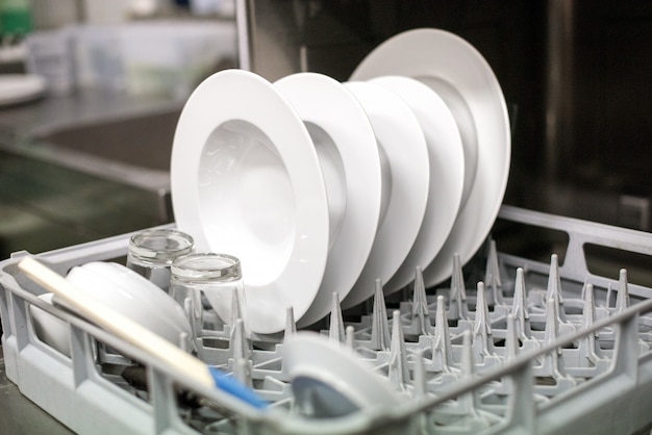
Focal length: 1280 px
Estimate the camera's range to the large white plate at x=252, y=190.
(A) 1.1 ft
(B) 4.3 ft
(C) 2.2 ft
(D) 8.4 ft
(B)
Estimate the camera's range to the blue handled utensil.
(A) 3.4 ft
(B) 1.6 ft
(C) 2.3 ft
(A)
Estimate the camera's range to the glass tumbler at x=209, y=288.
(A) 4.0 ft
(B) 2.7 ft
(A)
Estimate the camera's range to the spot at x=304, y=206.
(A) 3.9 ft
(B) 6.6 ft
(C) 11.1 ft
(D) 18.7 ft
(A)
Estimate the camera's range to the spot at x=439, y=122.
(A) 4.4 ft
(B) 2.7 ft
(A)
